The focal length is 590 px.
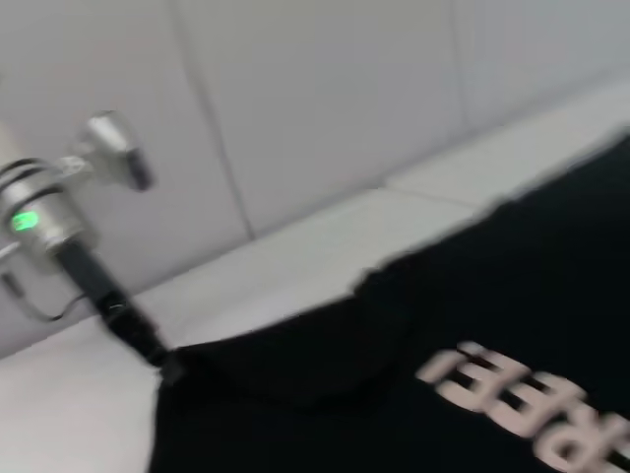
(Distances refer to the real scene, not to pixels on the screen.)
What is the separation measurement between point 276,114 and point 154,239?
0.236m

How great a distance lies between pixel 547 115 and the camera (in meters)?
0.954

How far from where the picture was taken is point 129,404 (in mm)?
529

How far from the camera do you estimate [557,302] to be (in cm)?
46.2

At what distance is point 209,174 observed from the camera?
0.800 m

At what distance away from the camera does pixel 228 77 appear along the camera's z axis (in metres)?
0.779

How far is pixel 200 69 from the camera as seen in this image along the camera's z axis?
0.761 meters

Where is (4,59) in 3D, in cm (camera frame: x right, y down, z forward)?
(-35.2, -19.9, 67.0)

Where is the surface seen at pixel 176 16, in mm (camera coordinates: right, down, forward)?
(-176, -270, 732)

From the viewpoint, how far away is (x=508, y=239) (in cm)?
58.4

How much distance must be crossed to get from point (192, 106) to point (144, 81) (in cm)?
6.5

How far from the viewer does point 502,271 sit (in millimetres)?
530

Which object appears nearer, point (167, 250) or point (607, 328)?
point (607, 328)

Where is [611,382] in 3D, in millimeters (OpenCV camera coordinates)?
(175, 87, 363)

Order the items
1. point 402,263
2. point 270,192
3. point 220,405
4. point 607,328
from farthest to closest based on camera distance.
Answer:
point 270,192
point 402,263
point 220,405
point 607,328

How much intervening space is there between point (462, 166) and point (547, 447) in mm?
569

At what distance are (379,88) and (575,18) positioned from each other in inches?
14.97

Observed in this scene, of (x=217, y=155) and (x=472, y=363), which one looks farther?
(x=217, y=155)

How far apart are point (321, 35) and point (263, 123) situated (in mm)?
143

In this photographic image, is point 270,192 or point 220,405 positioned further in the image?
point 270,192

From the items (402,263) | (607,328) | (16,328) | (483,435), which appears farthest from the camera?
(16,328)

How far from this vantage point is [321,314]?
55.1 centimetres

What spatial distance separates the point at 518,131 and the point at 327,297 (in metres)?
0.496
